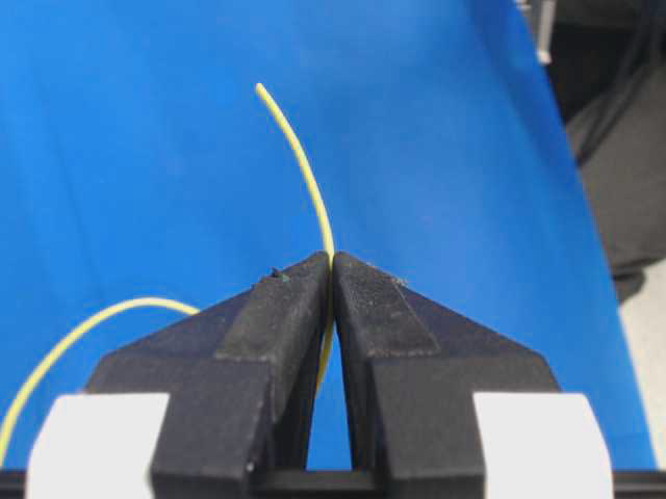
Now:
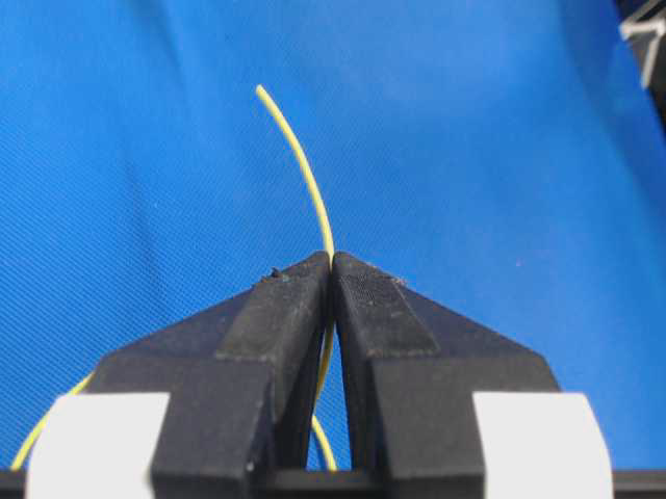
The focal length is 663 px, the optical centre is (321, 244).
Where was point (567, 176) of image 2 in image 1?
[465, 141]
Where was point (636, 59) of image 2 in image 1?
[530, 24]
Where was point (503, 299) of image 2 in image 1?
[404, 255]
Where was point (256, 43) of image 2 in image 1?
[178, 38]
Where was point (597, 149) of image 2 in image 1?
[493, 115]
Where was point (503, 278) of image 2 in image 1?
[405, 236]
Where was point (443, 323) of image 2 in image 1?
on the gripper
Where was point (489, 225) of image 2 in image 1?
[393, 190]
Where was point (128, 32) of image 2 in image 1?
[62, 36]
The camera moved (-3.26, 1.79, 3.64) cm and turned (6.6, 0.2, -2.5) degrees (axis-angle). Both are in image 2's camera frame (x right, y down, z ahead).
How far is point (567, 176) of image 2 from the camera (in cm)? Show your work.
Same point in image 1: (465, 141)
Lens distortion: small
With the camera's turn undone = (465, 141) rotated by (-6.6, -0.2, 2.5) degrees = (464, 224)
Disparity in x = 464 - 567 = -103 px
Pixels from centre = 464 - 321 = 143 px
Depth = (focal length * move right - pixels from centre * move ahead) / disparity = (663 * (-3.26) - 143 * 3.64) / (-103) = (-2161.38 - 520.52) / (-103) = -2681.9 / (-103) = 26.0 cm
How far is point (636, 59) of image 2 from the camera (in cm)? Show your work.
Same point in image 1: (530, 24)
Lens distortion: small
With the camera's turn undone = (530, 24) rotated by (-6.6, -0.2, 2.5) degrees = (529, 115)
Disparity in x = 529 - 636 = -107 px
Pixels from centre = 529 - 321 = 208 px
Depth = (focal length * move right - pixels from centre * move ahead) / disparity = (663 * (-3.26) - 208 * 3.64) / (-107) = (-2161.38 - 757.12) / (-107) = -2918.5 / (-107) = 27.3 cm
